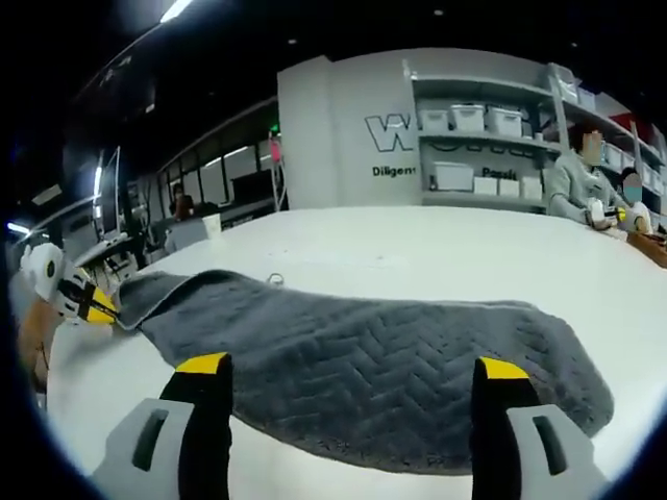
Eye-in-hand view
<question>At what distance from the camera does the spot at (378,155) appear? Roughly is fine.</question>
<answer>236 centimetres or so.</answer>
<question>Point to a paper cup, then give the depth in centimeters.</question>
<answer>(212,222), 68 centimetres</answer>
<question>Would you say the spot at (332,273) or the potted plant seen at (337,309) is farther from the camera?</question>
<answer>The camera can't see the potted plant from here.</answer>
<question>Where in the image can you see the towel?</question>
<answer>(365,365)</answer>
